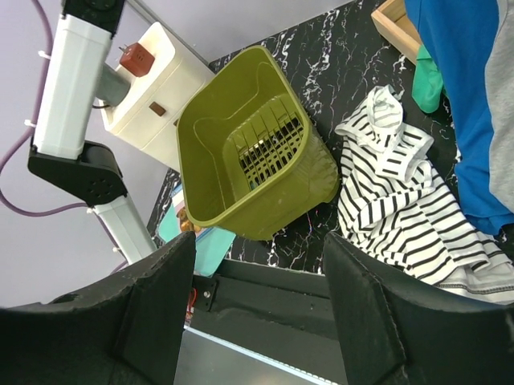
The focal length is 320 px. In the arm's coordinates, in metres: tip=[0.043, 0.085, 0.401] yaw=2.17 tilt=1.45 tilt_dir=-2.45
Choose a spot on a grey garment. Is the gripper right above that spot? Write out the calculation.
Grey garment: at (499, 68)
Going straight down, the gripper lands at: (437, 330)
Offset right in the picture ≈ 0.158 m
Offset up in the picture ≈ 0.217 m
Picture right, in the arm's axes = (cos(yaw), sin(yaw)) = (cos(2.17), sin(2.17)) = (-0.564, 0.826)
Picture up, in the arm's axes = (-sin(yaw), cos(yaw)) = (-0.826, -0.564)
Move = offset right · picture right + offset up · picture up = 0.158 · (-0.564, 0.826) + 0.217 · (-0.826, -0.564) = (-0.268, 0.008) m
New position = tip + move = (0.043, 0.085) + (-0.268, 0.008) = (-0.225, 0.093) m
Length of the move = √((-0.268)² + 0.008²) = 0.268 m
Lined up (within 0.02 m)? 0.268 ≥ 0.02, so no
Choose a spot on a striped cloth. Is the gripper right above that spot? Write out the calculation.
Striped cloth: at (400, 214)
Going straight down, the gripper lands at: (437, 330)
Offset right in the picture ≈ -0.003 m
Offset up in the picture ≈ 0.164 m
Picture right, in the arm's axes = (cos(yaw), sin(yaw)) = (cos(2.17), sin(2.17)) = (-0.564, 0.826)
Picture up, in the arm's axes = (-sin(yaw), cos(yaw)) = (-0.826, -0.564)
Move = offset right · picture right + offset up · picture up = -0.003 · (-0.564, 0.826) + 0.164 · (-0.826, -0.564) = (-0.134, -0.095) m
New position = tip + move = (0.043, 0.085) + (-0.134, -0.095) = (-0.091, -0.010) m
Length of the move = √((-0.134)² + (-0.095)²) = 0.164 m
Lined up (within 0.02 m)? 0.164 ≥ 0.02, so no
